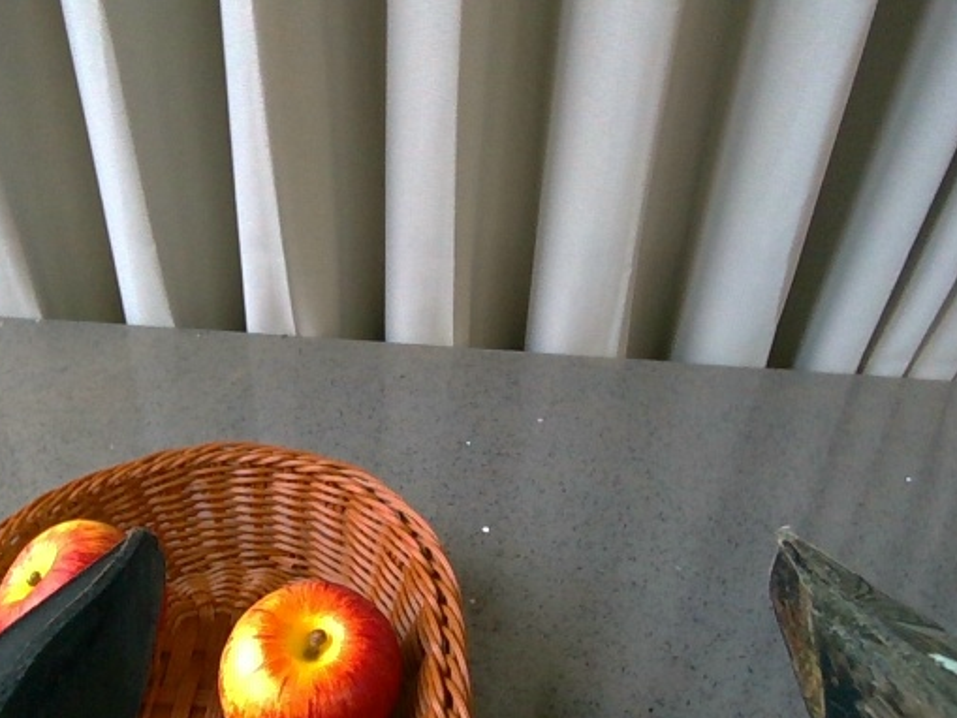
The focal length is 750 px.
right shift needed to reach the apple basket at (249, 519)?
No
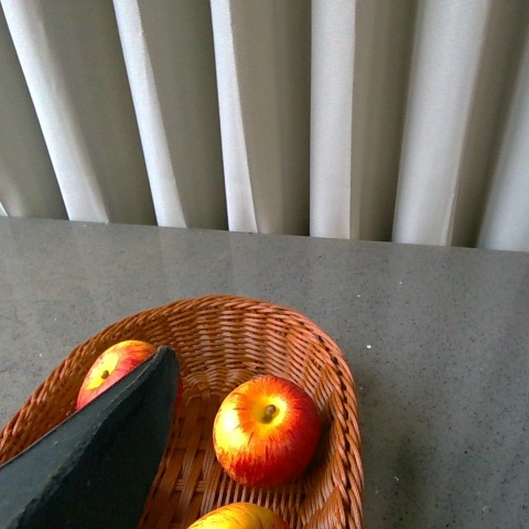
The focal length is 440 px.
right shift needed to reach the apple basket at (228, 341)?
No
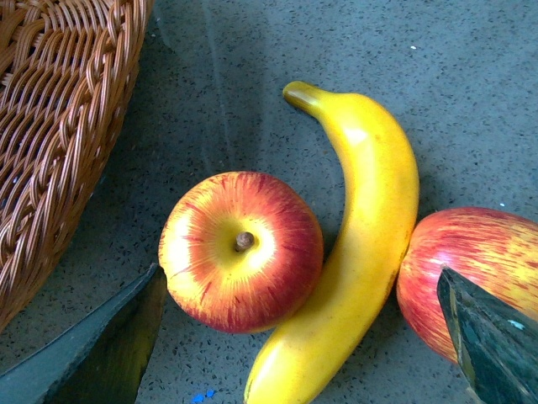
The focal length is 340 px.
right shift needed to reach the apple basket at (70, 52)?
No
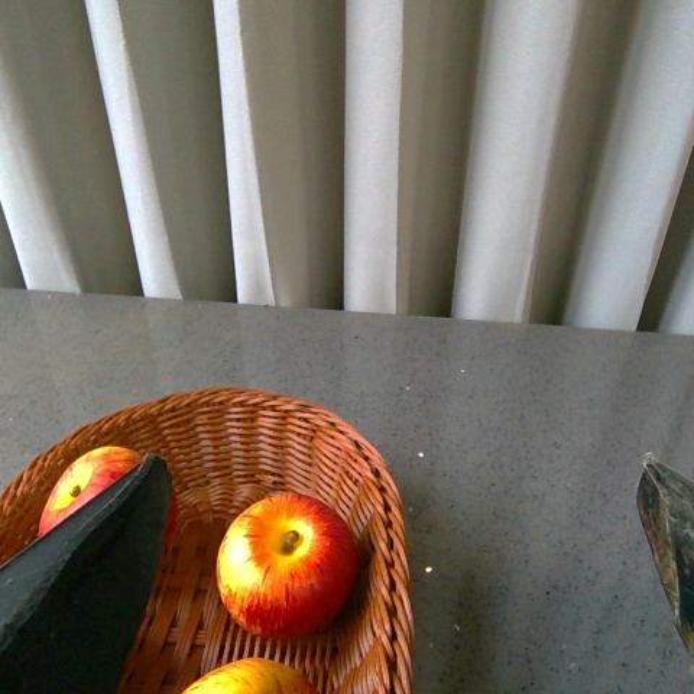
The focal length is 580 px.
right shift needed to reach the apple basket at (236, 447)?
No
